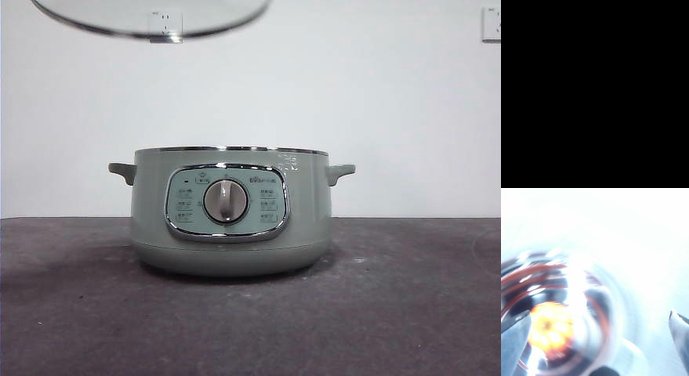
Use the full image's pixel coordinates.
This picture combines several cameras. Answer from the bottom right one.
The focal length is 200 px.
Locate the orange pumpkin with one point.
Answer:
(550,330)

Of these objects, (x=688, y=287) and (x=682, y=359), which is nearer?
(x=682, y=359)

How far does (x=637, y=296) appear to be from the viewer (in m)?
0.46

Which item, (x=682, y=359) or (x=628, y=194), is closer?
(x=682, y=359)

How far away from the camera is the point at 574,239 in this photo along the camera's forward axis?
531 millimetres

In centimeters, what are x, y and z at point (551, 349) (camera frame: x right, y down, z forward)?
(-6.9, 10.7, 31.8)

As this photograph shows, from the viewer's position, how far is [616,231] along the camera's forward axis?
564mm

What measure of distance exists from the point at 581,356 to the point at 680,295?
11.00 inches

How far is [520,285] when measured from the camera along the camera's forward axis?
1.141 ft

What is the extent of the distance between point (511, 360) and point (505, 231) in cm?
48.6

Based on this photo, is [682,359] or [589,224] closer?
[682,359]

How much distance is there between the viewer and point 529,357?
1.098ft

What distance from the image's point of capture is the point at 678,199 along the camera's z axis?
0.57 meters

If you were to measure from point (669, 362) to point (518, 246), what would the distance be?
0.43 metres

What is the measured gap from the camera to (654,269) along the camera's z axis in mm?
508

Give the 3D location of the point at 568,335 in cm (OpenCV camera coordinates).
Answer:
(-4.5, 9.0, 33.5)

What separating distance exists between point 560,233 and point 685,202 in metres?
0.37

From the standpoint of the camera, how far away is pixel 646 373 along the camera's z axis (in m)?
0.37
